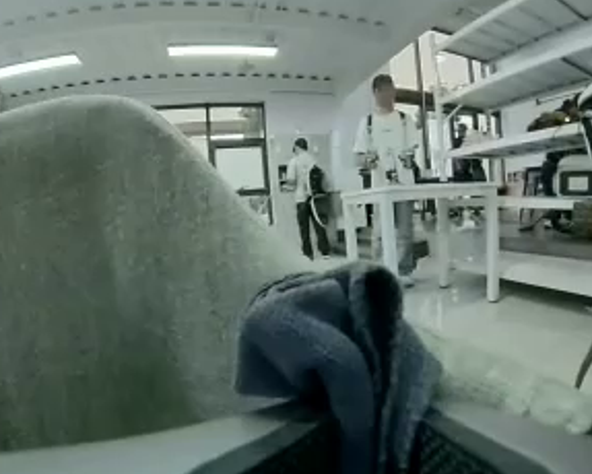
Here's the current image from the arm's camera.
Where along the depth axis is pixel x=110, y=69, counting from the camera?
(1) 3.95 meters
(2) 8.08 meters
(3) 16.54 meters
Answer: 1
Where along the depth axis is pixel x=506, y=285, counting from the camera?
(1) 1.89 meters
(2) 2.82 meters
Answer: 1
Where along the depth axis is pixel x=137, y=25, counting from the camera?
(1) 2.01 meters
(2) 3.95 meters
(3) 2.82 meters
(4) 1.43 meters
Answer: 3
